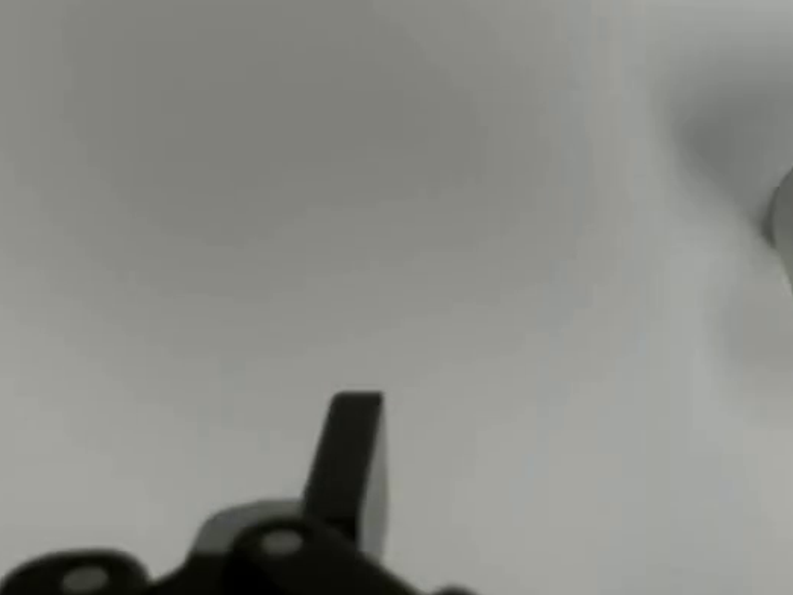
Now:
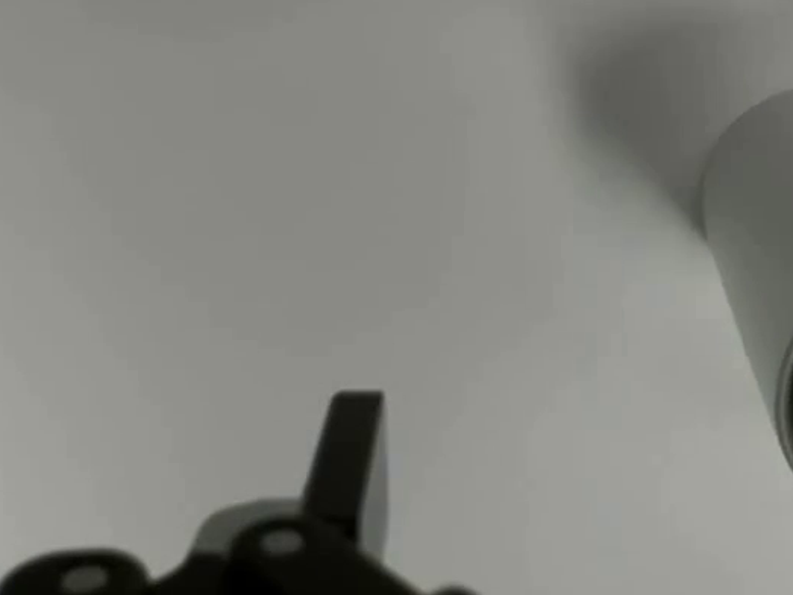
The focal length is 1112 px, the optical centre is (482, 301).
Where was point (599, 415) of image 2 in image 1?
[687, 371]
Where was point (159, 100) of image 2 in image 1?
[369, 164]
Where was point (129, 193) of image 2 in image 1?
[343, 229]
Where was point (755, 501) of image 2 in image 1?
out of view
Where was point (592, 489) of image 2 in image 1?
[680, 424]
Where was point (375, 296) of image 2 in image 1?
[523, 294]
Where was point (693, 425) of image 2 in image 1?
[758, 376]
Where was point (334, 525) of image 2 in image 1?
on the gripper
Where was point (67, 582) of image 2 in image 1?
on the gripper
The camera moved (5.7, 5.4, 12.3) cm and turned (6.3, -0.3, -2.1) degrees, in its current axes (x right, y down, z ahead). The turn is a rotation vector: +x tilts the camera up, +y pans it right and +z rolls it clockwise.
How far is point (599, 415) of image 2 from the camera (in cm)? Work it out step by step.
Match in image 1: (687, 371)
Lens distortion: small
With the camera's turn undone = (687, 371) rotated by (-6.3, 0.3, 2.1) degrees = (691, 503)
Disparity in x = 691 - 599 = 92 px
Pixels from centre = 691 - 482 = 209 px
Depth = (focal length * move right - pixels from centre * move ahead) / disparity = (1112 * 5.7 - 209 * 12.3) / 92 = (6338.4 - 2570.7) / 92 = 3767.7 / 92 = 41.0 cm
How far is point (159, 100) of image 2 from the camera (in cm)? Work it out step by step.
Match in image 1: (369, 164)
Lens distortion: small
With the camera's turn undone = (369, 164) rotated by (-6.3, 0.3, 2.1) degrees = (379, 283)
Disparity in x = 379 - 159 = 220 px
Pixels from centre = 379 - 482 = -103 px
Depth = (focal length * move right - pixels from centre * move ahead) / disparity = (1112 * 5.7 - (-103) * 12.3) / 220 = (6338.4 - (-1266.9)) / 220 = 7605.3 / 220 = 34.6 cm
